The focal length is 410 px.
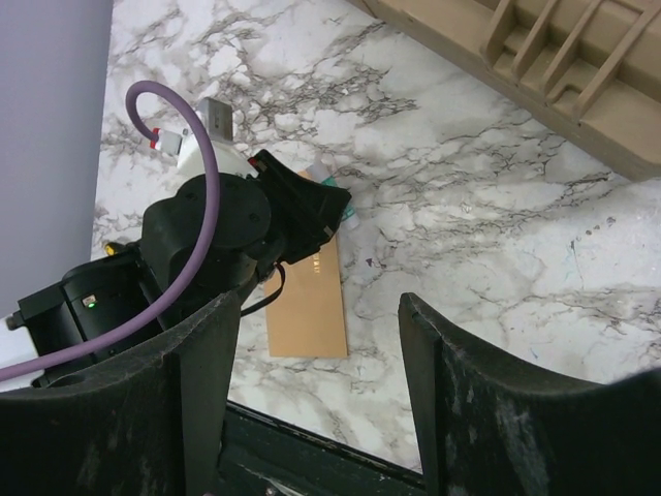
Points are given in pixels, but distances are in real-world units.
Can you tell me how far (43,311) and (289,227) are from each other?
0.185 m

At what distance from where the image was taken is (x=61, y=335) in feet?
0.771

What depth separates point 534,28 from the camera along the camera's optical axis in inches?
7.04

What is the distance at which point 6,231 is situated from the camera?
0.620 meters

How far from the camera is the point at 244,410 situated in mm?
527

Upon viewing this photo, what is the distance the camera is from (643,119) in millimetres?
178

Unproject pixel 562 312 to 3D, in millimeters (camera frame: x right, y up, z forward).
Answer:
(204, -55, 358)

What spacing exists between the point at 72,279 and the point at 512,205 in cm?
35.8

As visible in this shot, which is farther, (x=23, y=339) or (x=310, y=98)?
(x=310, y=98)

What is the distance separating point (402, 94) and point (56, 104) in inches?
22.90

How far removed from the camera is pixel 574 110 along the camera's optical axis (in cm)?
18.7

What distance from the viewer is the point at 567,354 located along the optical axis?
356 millimetres

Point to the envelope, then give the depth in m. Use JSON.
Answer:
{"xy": [310, 310], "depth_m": 0.478}

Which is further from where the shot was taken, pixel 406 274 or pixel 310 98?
pixel 310 98

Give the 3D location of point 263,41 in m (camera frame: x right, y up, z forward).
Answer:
(-0.090, 0.271, 0.521)

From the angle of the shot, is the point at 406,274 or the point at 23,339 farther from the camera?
the point at 406,274

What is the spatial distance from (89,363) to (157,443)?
17.7cm

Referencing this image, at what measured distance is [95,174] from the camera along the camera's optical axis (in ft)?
2.376
